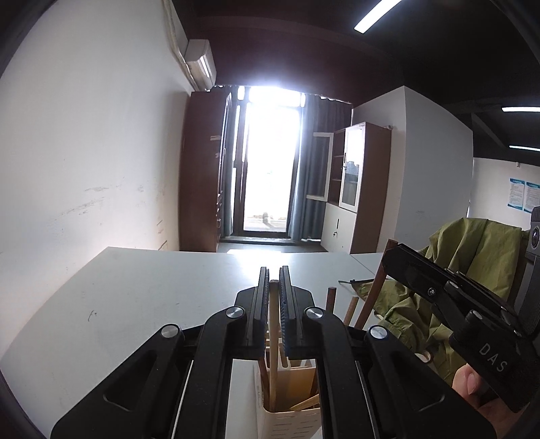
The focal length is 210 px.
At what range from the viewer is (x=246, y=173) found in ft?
10.28

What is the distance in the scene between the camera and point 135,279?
1.811ft

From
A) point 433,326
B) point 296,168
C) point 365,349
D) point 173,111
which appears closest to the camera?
point 365,349

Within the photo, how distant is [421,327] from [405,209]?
2.00 meters

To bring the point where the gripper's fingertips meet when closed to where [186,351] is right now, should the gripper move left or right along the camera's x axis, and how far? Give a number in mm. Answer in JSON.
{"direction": "left", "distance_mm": 33}

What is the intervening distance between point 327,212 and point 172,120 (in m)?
2.31

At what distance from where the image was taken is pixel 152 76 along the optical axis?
934 millimetres

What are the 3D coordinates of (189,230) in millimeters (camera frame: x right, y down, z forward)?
(-939, 75, 2180)

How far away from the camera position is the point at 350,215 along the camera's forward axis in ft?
7.53

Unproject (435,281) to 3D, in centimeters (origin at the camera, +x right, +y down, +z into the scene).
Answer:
(8.9, 3.2, 8.5)

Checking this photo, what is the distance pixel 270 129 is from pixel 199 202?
1.70 meters

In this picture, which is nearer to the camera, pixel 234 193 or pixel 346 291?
pixel 346 291

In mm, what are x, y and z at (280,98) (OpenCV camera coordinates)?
(114, -1995, 2886)

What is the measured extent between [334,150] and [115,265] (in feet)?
9.34

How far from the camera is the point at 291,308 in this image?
0.276ft

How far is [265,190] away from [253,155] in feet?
1.97

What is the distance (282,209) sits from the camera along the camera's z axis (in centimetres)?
337.4

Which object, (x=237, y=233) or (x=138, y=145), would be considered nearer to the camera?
(x=138, y=145)

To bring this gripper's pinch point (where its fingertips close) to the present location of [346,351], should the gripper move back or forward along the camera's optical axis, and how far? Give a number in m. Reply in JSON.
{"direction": "back", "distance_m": 0.074}

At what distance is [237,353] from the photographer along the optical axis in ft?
0.22

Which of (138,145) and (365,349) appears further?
(138,145)

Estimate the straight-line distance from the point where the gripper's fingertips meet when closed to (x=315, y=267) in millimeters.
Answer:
688

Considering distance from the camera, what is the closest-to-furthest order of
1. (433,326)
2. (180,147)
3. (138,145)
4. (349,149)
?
(433,326) → (138,145) → (180,147) → (349,149)

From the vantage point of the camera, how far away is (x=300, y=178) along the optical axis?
9.980ft

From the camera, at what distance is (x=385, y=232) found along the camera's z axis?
2.16 metres

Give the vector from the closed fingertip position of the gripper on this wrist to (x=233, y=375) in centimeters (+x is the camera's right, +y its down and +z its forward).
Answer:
(-7.5, 24.6, 17.2)

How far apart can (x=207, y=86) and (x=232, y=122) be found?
2.613 feet
